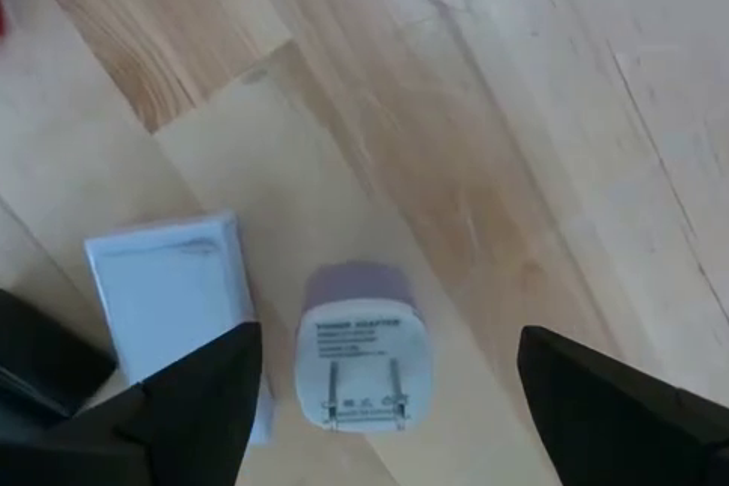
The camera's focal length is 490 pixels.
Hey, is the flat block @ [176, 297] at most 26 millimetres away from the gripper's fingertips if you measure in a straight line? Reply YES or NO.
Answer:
NO
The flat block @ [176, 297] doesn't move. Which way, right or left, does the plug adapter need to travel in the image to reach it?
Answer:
left
